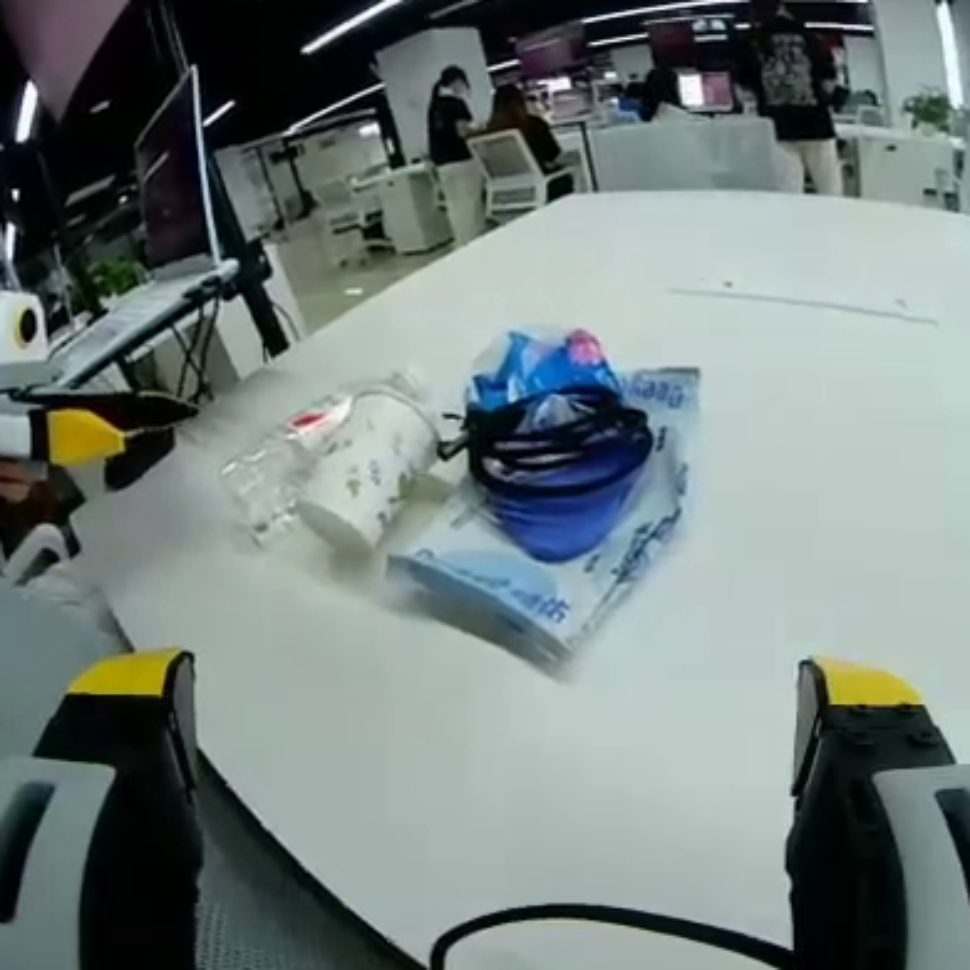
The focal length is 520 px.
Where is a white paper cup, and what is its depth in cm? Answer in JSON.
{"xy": [380, 450], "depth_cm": 28.7}
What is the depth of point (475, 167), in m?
3.16
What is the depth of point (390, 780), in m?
0.18
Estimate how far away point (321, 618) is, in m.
0.26
